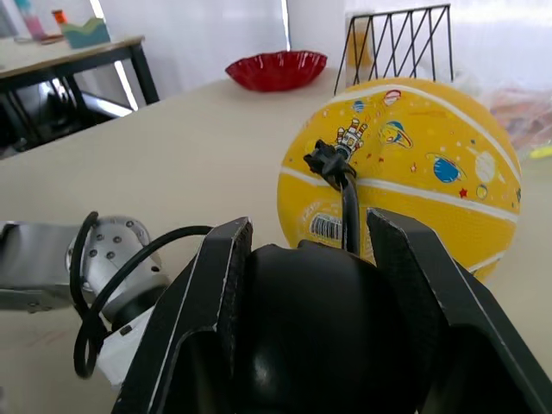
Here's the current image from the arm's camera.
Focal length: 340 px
Of the spot at (417, 185) and the spot at (301, 273), which one is farther from the camera?
The spot at (417, 185).
What is the distance between the spot at (529, 106) and the spot at (502, 138), measured point to point?
36.9 cm.
How much extra depth does the spot at (359, 37) have over the spot at (437, 84)?
42.8 cm.
Please report the distance between the lens and the spot at (529, 106).
47.9 cm.
What's the as-the-crow-flies distance from the spot at (359, 37) to the spot at (417, 185)?
56.1 cm.
Tell me the distance from the viewpoint to the spot at (119, 259).
23.1 cm.
Please report the distance between the lens and the spot at (502, 138).
20.5 cm.
